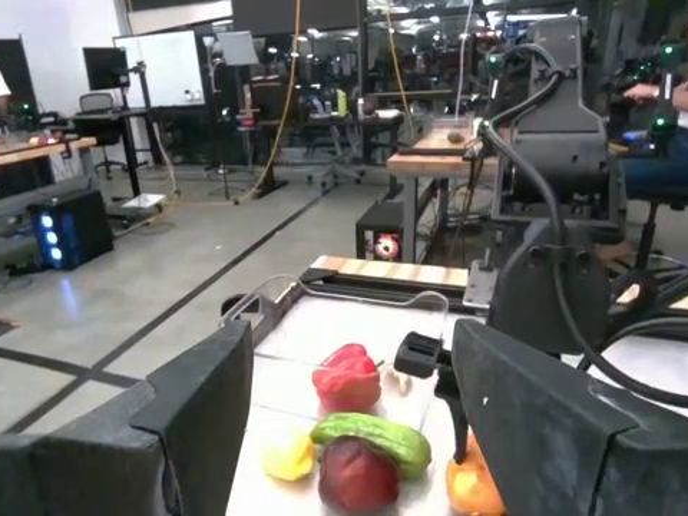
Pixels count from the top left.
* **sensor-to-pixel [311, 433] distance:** 19.2 in
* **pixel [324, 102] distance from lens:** 180.6 in
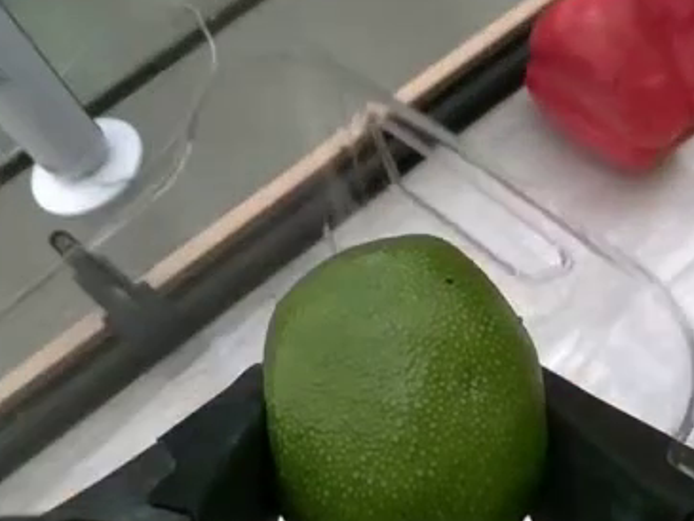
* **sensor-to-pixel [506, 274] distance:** 10.7 in
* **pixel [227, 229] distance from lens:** 11.7 in
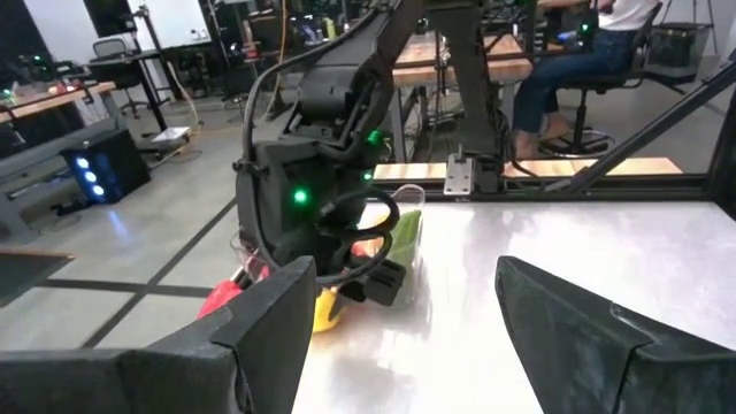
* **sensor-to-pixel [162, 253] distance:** 93.0 in
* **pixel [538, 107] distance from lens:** 88.8 in
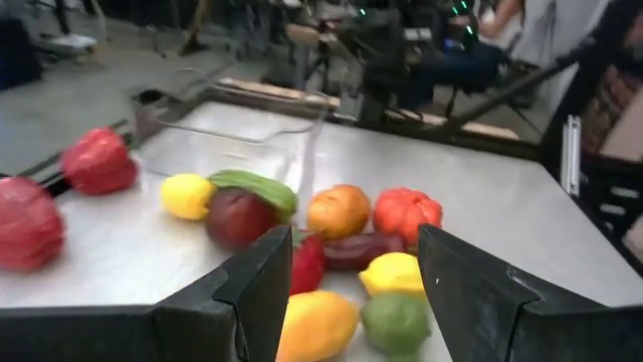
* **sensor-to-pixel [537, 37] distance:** 176.6 in
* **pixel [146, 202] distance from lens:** 16.0 in
